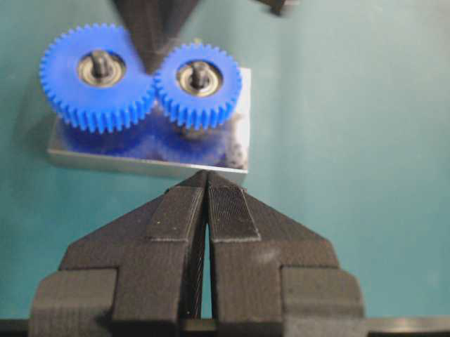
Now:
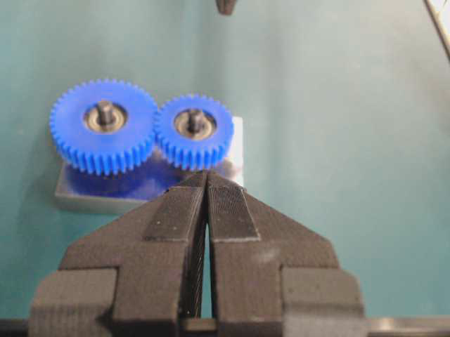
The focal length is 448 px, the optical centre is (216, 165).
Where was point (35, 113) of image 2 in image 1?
[26, 57]
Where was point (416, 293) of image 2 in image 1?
[423, 264]
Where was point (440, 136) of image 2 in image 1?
out of view
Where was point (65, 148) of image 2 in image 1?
[55, 102]
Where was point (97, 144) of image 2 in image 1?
[92, 98]
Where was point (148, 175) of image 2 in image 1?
[148, 131]
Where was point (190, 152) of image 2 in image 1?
[194, 110]
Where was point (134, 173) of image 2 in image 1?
[132, 129]
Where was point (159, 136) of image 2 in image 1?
[161, 92]
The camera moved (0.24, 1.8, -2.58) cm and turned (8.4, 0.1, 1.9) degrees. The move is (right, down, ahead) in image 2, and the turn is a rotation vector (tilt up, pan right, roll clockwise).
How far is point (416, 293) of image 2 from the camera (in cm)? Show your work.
In image 1: (423, 264)
Lens distortion: small
Without the rotation = (423, 264) rotated by (-8.4, -0.1, -1.9) degrees = (435, 328)
Shift in y = 328 - 293 = 35 px
Pixels from centre = 328 - 165 = 163 px
Depth = (focal length · move down - pixels from centre · move ahead) / shift = (448 · 1.8 - 163 · (-2.58)) / 35 = (806.4 - (-420.54)) / 35 = 1226.94 / 35 = 35.1 cm
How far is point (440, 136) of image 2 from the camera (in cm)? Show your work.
In image 1: out of view, so can't triangulate
Estimated depth ≈ 46.7 cm
